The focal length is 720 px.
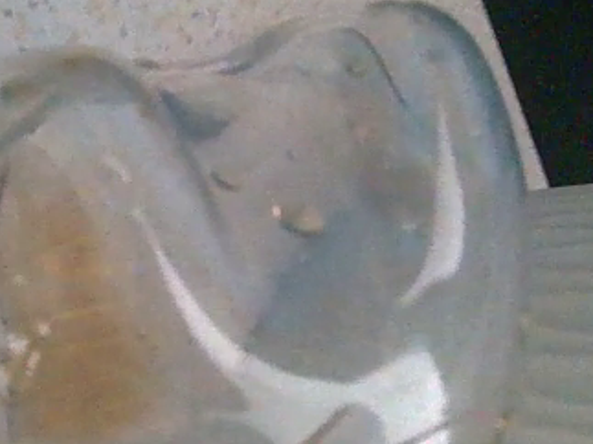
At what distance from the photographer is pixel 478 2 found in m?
0.44

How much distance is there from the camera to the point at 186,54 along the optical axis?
24.7 cm

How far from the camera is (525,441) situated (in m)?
0.20

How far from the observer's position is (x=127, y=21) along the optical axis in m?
0.23

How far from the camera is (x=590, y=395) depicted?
0.631 feet

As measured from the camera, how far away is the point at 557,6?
43.4cm

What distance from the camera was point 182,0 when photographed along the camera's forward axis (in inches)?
9.69

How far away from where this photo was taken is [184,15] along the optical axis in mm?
247

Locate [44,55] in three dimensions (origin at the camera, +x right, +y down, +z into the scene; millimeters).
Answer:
(-73, -48, 200)

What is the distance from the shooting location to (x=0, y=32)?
190mm
